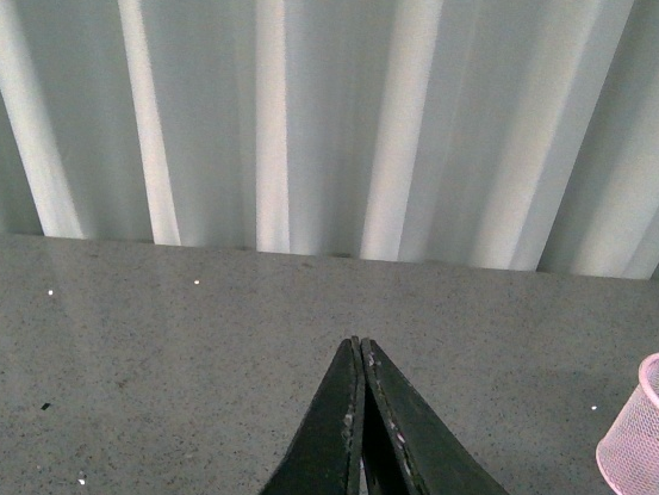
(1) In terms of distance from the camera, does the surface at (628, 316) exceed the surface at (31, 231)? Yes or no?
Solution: No
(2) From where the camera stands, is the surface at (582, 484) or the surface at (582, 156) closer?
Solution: The surface at (582, 484)
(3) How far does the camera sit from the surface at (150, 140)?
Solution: 570mm
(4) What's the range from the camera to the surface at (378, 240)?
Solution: 648mm
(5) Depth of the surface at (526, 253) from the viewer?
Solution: 653mm
